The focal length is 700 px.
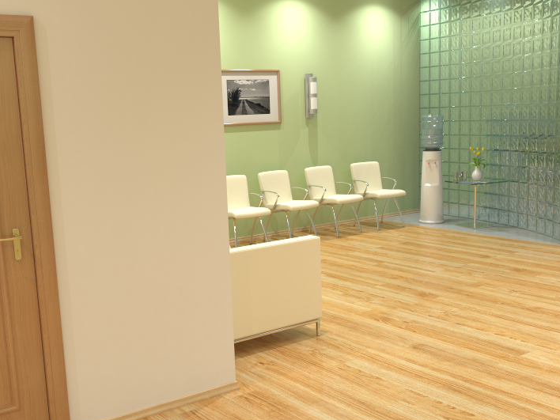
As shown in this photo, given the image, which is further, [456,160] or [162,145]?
[456,160]

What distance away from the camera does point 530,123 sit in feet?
29.5

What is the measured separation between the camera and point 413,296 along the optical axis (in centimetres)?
616

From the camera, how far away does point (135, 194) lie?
3.68 meters

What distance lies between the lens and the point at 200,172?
12.8 feet

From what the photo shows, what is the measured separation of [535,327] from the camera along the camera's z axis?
521 centimetres

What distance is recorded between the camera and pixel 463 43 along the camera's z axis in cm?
1005

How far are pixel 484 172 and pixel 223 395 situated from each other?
683 centimetres

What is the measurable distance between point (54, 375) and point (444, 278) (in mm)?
4261

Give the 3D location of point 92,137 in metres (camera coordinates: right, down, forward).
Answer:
(-0.94, -0.36, 3.50)

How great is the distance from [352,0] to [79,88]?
23.3 ft

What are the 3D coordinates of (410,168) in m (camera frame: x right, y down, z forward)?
(2.01, -0.64, 10.89)

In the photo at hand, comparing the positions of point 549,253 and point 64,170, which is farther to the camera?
point 549,253

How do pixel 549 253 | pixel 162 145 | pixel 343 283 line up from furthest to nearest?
pixel 549 253 > pixel 343 283 > pixel 162 145

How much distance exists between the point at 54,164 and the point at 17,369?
103 centimetres

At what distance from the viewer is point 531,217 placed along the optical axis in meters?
9.08

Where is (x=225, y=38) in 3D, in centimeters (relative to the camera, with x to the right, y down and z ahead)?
(-67, -211, 869)

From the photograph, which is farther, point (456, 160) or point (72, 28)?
point (456, 160)

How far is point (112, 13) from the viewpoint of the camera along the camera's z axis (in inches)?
138

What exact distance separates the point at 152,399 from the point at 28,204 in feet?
4.23

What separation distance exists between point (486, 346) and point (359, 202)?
508 cm

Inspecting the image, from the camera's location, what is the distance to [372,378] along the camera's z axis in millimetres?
4298

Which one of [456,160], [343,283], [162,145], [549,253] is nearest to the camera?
[162,145]
